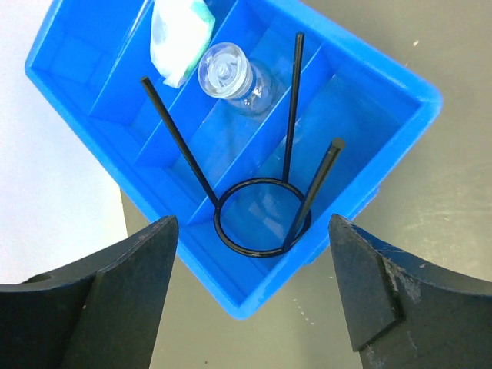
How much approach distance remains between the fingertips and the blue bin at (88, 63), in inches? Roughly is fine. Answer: ~10 inches
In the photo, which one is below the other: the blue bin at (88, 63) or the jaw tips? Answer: The jaw tips
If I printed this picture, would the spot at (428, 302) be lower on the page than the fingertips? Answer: Yes
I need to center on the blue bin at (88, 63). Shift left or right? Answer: Left
